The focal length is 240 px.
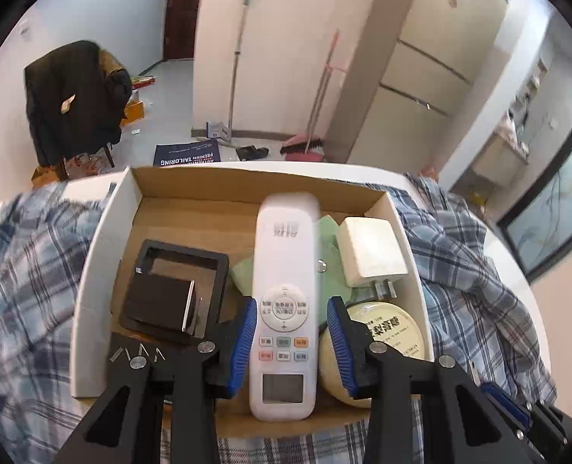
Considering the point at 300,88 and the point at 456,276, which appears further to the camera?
the point at 300,88

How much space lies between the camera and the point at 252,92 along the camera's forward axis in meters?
1.26

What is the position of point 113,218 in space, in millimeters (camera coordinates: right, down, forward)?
(-131, -12, 143)

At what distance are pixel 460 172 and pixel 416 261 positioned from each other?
5.582ft

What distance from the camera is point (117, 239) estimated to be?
0.15m

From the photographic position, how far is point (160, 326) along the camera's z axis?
0.361ft

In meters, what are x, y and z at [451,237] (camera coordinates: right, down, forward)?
(0.196, 0.004, 0.230)

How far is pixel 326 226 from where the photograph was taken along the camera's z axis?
0.19 metres

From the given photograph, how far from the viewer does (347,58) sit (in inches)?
43.53

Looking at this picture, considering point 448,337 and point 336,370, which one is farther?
point 448,337

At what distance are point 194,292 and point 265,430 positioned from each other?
0.09m

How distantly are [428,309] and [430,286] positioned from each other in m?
0.03

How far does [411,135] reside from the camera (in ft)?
3.50

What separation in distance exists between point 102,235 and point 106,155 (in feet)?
4.92

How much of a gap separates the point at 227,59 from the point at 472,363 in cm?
155.1

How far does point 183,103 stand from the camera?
1.80m

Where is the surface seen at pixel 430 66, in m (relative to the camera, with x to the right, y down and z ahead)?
(0.656, -0.778, 0.726)

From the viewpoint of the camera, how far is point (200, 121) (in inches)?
55.27

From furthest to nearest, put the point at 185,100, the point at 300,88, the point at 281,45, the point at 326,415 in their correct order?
the point at 185,100 → the point at 300,88 → the point at 281,45 → the point at 326,415

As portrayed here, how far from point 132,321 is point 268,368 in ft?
0.30

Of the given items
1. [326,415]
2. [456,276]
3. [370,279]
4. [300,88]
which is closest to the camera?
[326,415]

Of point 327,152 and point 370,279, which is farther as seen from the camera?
point 327,152

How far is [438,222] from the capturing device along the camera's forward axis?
0.26 m
